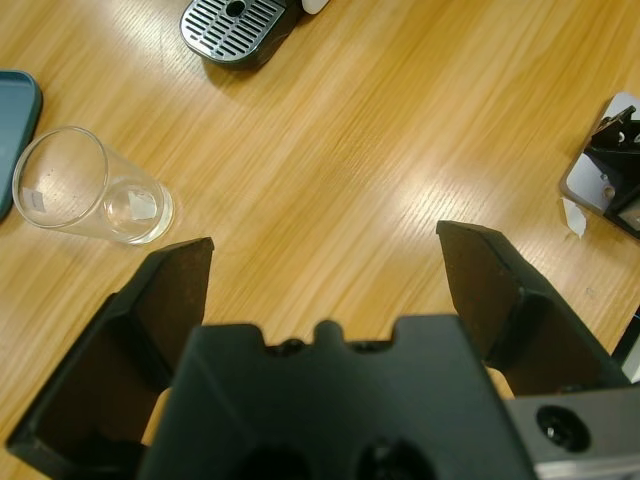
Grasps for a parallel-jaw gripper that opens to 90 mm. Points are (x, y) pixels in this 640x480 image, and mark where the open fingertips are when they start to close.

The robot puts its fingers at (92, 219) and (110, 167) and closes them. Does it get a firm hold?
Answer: No

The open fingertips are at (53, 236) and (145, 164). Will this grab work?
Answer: Yes

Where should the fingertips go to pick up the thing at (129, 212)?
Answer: [[67, 245], [118, 137]]

